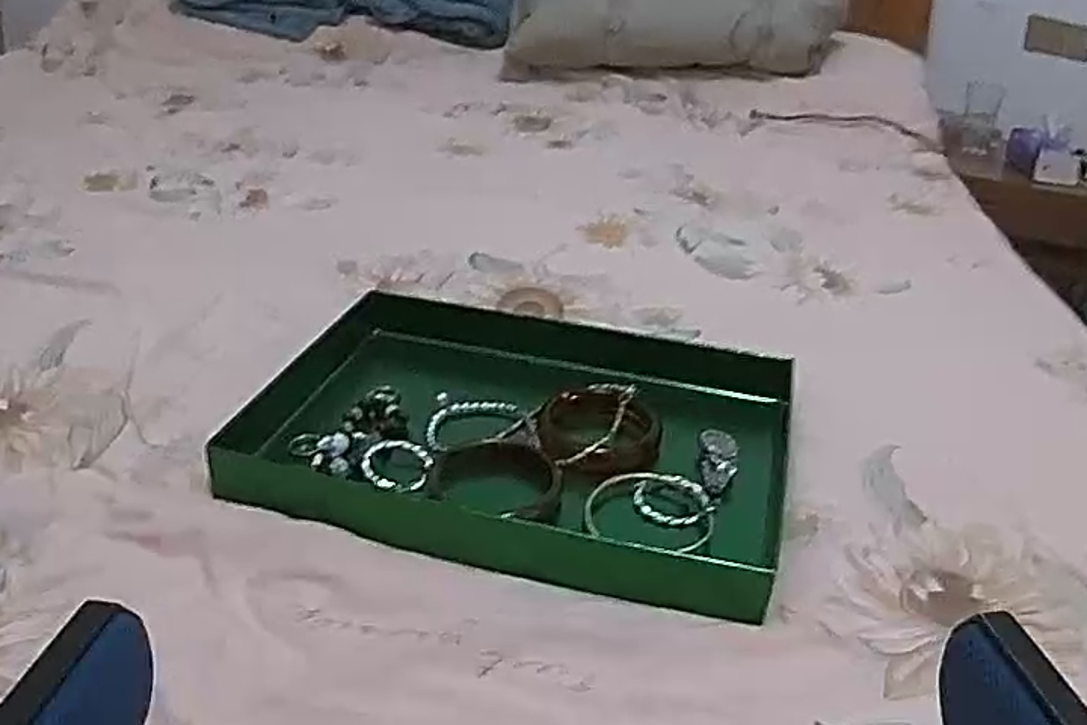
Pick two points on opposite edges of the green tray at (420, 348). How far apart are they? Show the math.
Actual size ≈ 31.1 cm
Edge pixels: (257, 396), (783, 494)
Apparent size = sqrt((783 - 257)^2 + (494 - 396)^2) = 535 px
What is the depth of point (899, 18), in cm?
176.3
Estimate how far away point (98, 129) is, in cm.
116.0
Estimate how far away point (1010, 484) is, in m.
0.518
